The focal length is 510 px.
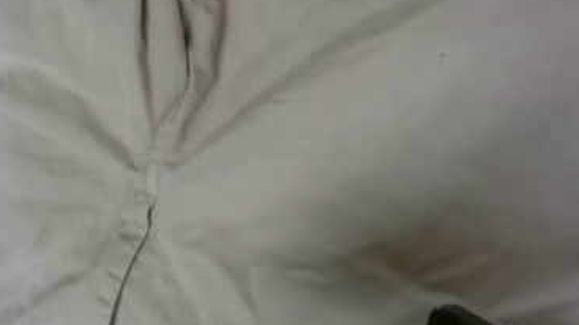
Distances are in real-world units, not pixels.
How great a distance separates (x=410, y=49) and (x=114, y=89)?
0.560ft

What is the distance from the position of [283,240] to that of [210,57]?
110 millimetres

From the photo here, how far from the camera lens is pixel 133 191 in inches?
11.88

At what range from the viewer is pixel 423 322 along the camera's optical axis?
26.7 cm

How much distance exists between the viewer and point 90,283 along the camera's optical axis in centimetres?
31.1

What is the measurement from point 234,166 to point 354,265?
0.082 m

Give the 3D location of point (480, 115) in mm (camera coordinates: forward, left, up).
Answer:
(257, -88, 22)

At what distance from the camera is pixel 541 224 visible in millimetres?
253

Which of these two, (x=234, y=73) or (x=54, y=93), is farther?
(x=54, y=93)

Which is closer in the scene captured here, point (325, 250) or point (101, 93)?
point (325, 250)

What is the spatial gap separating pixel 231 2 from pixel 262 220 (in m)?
0.122

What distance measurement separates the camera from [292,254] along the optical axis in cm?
28.1

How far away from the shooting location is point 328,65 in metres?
0.271

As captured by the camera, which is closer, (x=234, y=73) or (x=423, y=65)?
(x=423, y=65)

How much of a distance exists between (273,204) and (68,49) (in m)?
0.164

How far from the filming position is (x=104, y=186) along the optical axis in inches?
12.05

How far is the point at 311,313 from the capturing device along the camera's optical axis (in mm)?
280

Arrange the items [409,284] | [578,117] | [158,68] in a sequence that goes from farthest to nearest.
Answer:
1. [158,68]
2. [409,284]
3. [578,117]

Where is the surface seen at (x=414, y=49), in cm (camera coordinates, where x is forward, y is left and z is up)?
(26.2, -6.0, 5.5)

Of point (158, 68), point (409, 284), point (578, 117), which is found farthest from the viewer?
point (158, 68)

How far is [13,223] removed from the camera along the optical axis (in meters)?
0.324

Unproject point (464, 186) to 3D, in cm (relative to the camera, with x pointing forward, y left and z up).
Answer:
(26.0, -8.1, -1.1)
